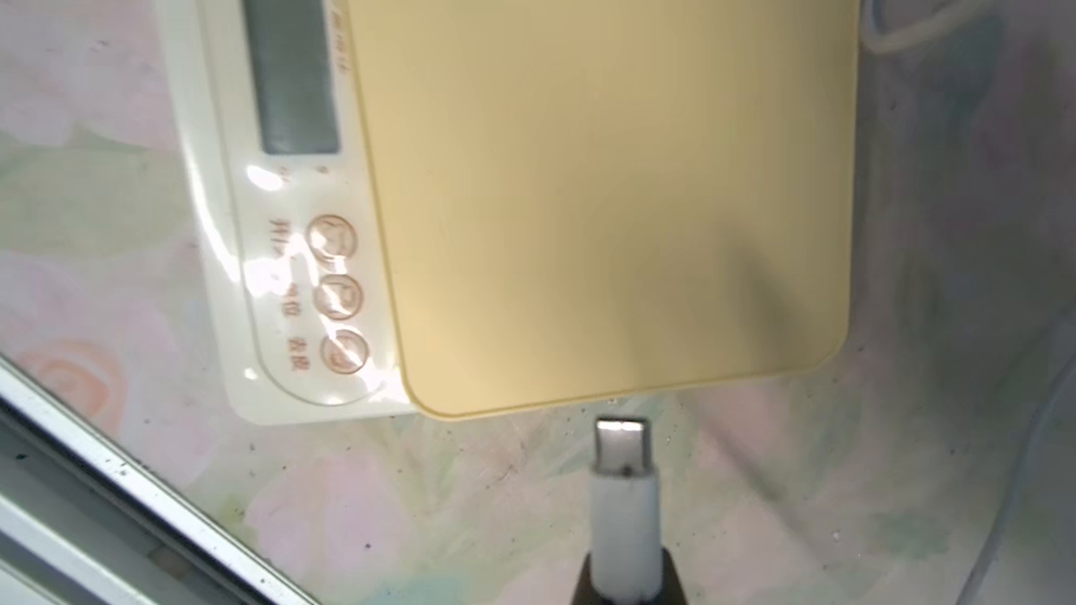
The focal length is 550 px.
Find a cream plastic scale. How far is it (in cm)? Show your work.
Position in the image: (513, 70)
Opposite edges: (180, 135), (853, 143)
Span in pixels = √((853 - 180)² + (143 - 135)²) = 673 px
Physical span ≈ 17.7 cm
Depth = focal length × physical span / span in pixels = 550 × 17.7 / 673 = 14.5 cm
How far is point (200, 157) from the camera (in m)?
0.14
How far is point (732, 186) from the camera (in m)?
0.15
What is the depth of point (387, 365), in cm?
15.6
